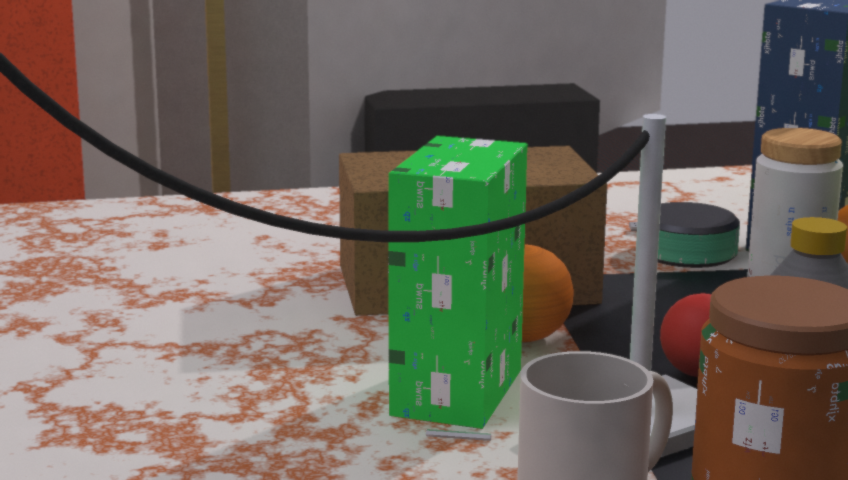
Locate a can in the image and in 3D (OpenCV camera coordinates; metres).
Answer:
(697,235), at (0.226, -0.004, 1.201)

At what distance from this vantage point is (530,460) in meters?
0.758

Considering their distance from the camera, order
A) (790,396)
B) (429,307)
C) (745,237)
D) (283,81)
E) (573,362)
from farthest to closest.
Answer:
(283,81) → (745,237) → (429,307) → (573,362) → (790,396)

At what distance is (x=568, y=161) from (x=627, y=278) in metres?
0.110

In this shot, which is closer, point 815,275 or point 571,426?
point 571,426

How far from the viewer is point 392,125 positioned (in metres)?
4.187

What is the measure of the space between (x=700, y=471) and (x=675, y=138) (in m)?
4.925

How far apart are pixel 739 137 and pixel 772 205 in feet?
15.224

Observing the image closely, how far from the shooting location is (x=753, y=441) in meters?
0.723

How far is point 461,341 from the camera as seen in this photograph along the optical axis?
0.899 meters

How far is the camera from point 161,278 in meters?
1.180

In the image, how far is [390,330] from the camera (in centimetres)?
91.1

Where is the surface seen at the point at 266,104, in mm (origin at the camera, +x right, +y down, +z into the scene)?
(-397, -342, 3668)

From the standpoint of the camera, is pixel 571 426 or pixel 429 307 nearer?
pixel 571 426

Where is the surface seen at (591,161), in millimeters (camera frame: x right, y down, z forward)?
(501, -235, 4352)

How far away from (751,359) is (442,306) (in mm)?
236

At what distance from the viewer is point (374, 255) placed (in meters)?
1.086

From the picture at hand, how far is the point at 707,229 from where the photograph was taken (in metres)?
1.204
